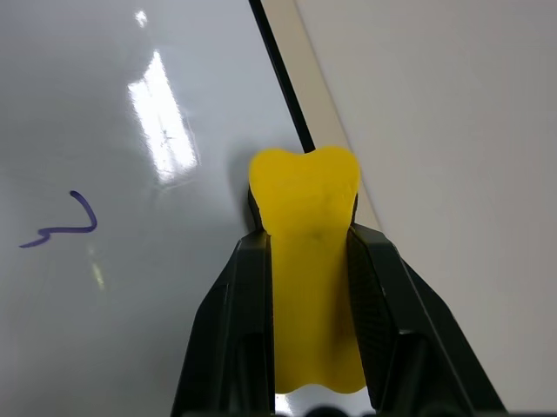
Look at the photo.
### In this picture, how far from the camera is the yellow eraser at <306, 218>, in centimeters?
9.4 centimeters

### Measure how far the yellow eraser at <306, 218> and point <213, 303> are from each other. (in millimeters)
37 millimeters

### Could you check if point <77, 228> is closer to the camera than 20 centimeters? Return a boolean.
true

